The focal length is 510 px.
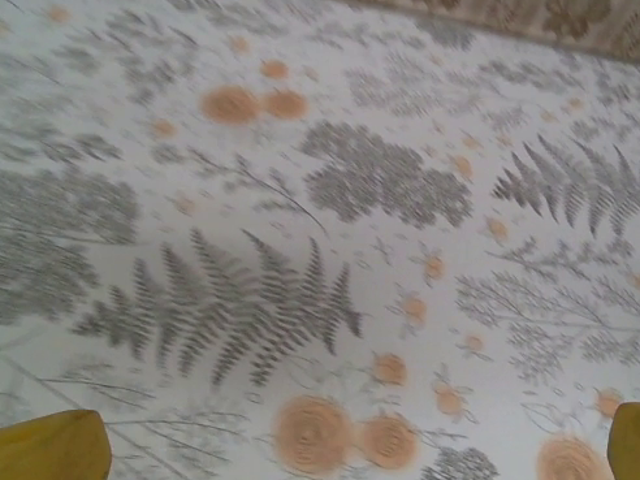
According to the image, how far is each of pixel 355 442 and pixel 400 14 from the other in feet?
1.258

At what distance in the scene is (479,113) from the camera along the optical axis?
417mm

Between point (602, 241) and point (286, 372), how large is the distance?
0.254 metres

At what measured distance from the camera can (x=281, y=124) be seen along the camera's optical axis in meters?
0.376

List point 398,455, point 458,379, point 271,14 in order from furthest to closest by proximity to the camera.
1. point 271,14
2. point 458,379
3. point 398,455

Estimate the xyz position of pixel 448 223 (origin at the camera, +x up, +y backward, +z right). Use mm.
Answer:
(12, -351, 90)

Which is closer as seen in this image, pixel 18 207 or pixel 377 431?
pixel 377 431

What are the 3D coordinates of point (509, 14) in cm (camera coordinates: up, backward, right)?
(22.6, -49.9, 19.1)

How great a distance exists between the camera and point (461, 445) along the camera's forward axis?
10.68 inches

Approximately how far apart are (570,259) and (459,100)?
0.528ft

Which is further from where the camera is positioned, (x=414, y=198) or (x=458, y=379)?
(x=414, y=198)

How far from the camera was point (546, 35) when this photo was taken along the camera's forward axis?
51.0 centimetres

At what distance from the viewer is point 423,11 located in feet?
1.577

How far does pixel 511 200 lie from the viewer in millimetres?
371

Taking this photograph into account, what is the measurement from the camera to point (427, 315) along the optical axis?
311 mm

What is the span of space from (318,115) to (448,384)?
217 mm

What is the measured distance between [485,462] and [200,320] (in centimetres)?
17.5

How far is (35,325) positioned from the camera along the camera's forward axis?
274 mm

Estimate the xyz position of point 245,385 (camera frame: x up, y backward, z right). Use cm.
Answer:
(-7.8, -27.3, -4.0)

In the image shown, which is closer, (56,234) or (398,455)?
(398,455)

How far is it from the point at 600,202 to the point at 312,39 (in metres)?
0.271

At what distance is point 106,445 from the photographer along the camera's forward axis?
0.321 feet

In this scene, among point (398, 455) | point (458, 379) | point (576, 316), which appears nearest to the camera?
point (398, 455)
